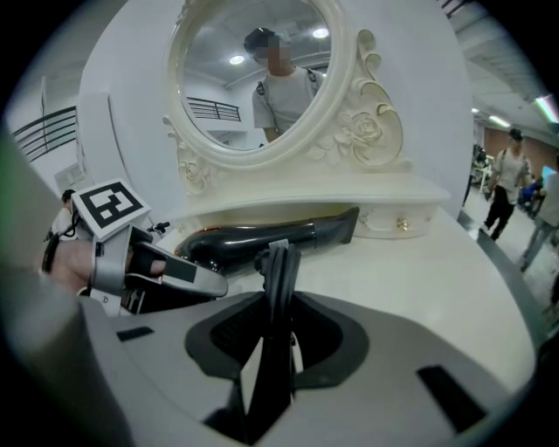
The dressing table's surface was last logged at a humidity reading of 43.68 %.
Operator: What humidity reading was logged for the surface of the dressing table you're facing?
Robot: 43.68 %
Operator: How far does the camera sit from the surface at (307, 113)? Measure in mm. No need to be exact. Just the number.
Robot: 216
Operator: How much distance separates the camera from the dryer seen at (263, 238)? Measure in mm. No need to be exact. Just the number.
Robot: 167
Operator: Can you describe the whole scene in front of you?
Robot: I'm facing a cream-white dressing table with an ornate oval mirror, and a glossy black hair dryer is lying on it. A hand-held gripper with a black-and-white marker reaches in from the left, and my own gripper's dark fingers are in the foreground. A person is reflected in the mirror, and more people are in the large indoor space behind.
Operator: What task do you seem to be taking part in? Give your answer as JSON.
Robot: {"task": "handling a hair dryer on a dressing table with two grippers"}
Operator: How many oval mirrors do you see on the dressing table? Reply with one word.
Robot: One
